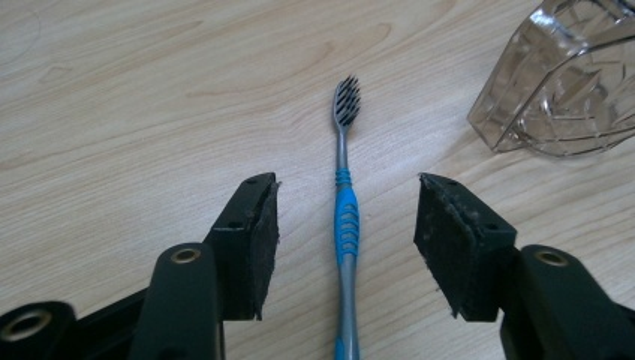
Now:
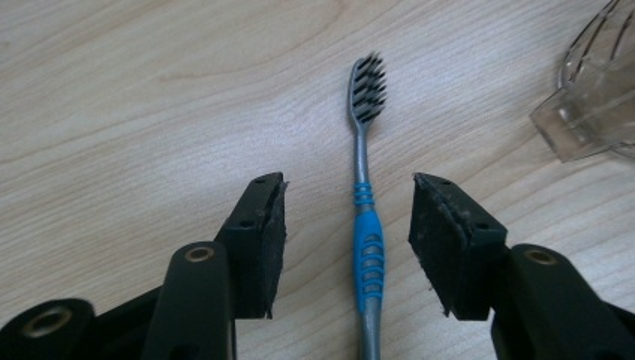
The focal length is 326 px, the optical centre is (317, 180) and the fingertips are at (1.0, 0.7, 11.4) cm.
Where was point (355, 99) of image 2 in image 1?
[338, 108]
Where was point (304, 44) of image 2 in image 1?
[301, 73]
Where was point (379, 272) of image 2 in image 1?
[355, 234]
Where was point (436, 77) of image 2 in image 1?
[400, 97]
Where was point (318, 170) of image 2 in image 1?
[307, 168]
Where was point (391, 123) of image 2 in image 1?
[366, 129]
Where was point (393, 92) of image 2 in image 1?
[366, 107]
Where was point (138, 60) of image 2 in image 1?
[171, 82]
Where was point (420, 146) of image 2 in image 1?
[387, 145]
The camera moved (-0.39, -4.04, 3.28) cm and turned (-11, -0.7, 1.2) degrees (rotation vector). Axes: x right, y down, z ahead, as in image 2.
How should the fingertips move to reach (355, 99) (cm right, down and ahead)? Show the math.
Match in image 1: (338, 108)
Lens distortion: small
Without the rotation = (338, 108) rotated by (11, 0.7, -1.2) degrees = (341, 38)
Parallax in y = 38 - 99 = -61 px
Pixels from centre = 38 - 180 = -142 px
Depth = (focal length × move down - pixels from centre × move ahead) / parallax = (326 × (-4.04) - (-142) × 3.28) / (-61) = (-1317.04 - (-465.76)) / (-61) = -851.28 / (-61) = 14.0 cm
Right of the camera = (x - centre x) × depth / focal length = (355 - 317) × 14.0 / 326 = 1.6 cm
Down from the camera = (y - centre y) × depth / focal length = (99 - 180) × 14.0 / 326 = -3.5 cm
From the fingertips = (right, down, depth) - fingertips = (1.6, -3.5, 14.0) - (1.0, 0.7, 11.4) = (0.6, -4.2, 2.6) cm
Between the fingers? no
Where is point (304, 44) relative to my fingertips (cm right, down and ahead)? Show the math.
Match in image 1: (301, 73)
Lens distortion: small
Without the rotation = (301, 73) rotated by (11, 0.7, -1.2) degrees = (301, -2)
Parallax in y = -2 - 44 = -46 px
Pixels from centre = -2 - 180 = -182 px
Depth = (focal length × move down - pixels from centre × move ahead) / parallax = (326 × (-4.04) - (-182) × 3.28) / (-46) = (-1317.04 - (-596.96)) / (-46) = -720.08 / (-46) = 15.7 cm
Right of the camera = (x - centre x) × depth / focal length = (304 - 317) × 15.7 / 326 = -0.6 cm
Down from the camera = (y - centre y) × depth / focal length = (44 - 180) × 15.7 / 326 = -6.5 cm
From the fingertips = (right, down, depth) - fingertips = (-0.6, -6.5, 15.7) - (1.0, 0.7, 11.4) = (-1.6, -7.2, 4.3) cm
Between the fingers? no
